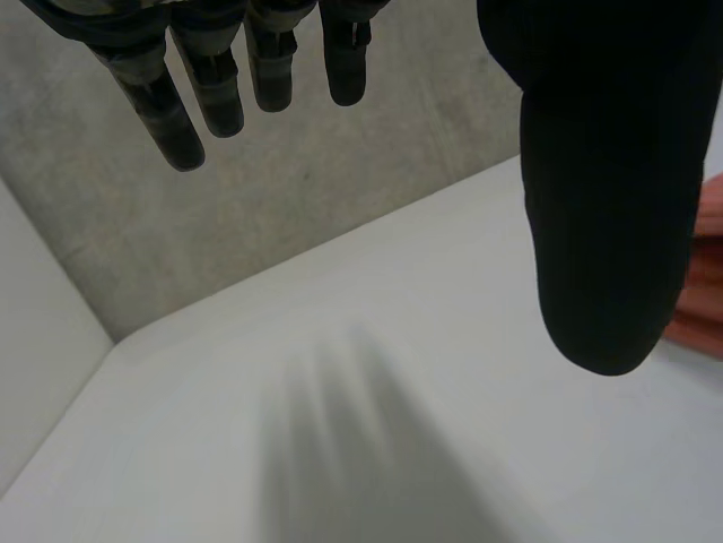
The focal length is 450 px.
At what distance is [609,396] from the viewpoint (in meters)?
0.202

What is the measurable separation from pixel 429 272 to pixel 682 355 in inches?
9.16

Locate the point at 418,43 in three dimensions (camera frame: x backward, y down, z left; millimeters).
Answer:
(-626, -329, -79)

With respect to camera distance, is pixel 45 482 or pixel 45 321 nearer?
pixel 45 482

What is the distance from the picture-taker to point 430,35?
0.626 metres

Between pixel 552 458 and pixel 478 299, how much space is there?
161mm

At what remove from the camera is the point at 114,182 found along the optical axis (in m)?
0.593

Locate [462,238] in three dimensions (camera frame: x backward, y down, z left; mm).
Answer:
(-467, -39, -105)

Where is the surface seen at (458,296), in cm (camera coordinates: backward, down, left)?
(-35.1, 1.7, -7.5)

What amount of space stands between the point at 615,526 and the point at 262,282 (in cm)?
52.0

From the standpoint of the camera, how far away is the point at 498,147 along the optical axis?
2.269ft

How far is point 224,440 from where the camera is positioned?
11.61 inches

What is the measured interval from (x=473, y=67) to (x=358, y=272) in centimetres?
37.9

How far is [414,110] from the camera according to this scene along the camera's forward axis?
650 mm

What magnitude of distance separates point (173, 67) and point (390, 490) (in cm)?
57.9

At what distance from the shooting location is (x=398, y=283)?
42.2 centimetres

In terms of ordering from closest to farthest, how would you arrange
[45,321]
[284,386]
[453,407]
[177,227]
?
[453,407]
[284,386]
[45,321]
[177,227]

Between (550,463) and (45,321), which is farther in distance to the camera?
(45,321)

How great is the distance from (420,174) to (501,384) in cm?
48.8

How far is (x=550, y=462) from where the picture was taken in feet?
0.599

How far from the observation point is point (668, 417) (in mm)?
180

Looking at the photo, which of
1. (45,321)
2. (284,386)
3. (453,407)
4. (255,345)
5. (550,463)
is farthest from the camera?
(45,321)

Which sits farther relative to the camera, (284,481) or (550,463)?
(284,481)
